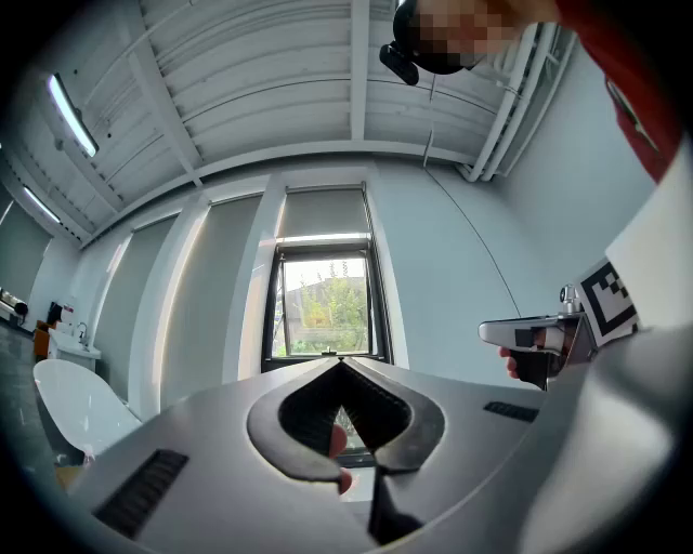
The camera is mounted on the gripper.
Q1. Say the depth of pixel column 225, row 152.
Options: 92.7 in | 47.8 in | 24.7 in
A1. 47.8 in

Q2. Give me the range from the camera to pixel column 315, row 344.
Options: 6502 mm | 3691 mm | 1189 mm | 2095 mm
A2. 1189 mm

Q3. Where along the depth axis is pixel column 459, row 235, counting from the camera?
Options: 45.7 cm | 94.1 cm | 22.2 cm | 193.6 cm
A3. 94.1 cm

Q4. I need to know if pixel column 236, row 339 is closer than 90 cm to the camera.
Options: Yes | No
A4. Yes

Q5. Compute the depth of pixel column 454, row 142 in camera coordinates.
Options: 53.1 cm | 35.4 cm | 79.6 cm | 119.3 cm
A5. 119.3 cm

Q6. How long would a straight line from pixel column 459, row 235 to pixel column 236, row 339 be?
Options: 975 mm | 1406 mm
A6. 1406 mm

